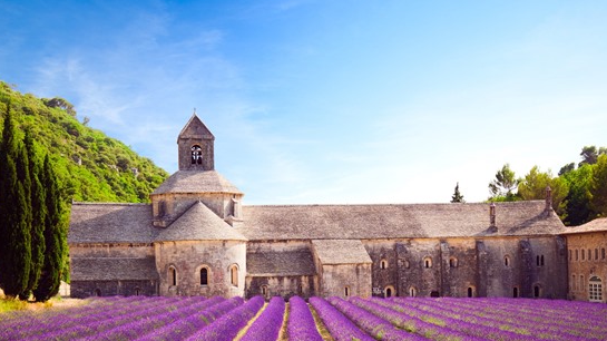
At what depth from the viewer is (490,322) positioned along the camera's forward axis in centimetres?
2445

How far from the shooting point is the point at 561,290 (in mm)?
48461

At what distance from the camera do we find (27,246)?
98.4ft

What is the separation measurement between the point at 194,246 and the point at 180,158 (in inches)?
414

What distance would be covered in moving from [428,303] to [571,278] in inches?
718

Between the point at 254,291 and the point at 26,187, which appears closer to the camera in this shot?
the point at 26,187

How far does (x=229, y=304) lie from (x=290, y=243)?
14.5 m

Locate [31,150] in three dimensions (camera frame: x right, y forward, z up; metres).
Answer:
(-14.72, 32.28, 1.06)

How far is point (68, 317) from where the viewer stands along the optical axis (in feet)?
77.2

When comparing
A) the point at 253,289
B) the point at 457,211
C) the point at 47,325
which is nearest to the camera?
the point at 47,325

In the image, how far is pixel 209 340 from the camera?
61.1ft

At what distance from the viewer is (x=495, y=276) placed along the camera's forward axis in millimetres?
48374

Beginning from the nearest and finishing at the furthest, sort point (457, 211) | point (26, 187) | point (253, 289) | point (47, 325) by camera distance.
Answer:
point (47, 325) < point (26, 187) < point (253, 289) < point (457, 211)

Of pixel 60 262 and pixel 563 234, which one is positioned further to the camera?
pixel 563 234

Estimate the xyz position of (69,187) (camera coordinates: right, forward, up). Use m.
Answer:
(-29.27, 74.61, -2.16)

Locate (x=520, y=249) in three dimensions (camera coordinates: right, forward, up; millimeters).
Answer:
(17812, 48817, -6439)

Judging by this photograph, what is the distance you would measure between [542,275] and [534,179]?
25.0 metres

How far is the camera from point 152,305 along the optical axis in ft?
100

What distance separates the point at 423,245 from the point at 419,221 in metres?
2.58

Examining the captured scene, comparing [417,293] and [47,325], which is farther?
[417,293]

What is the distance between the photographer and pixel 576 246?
4699 centimetres

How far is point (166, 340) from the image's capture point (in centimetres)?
1848

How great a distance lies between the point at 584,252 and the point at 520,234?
5.07 metres
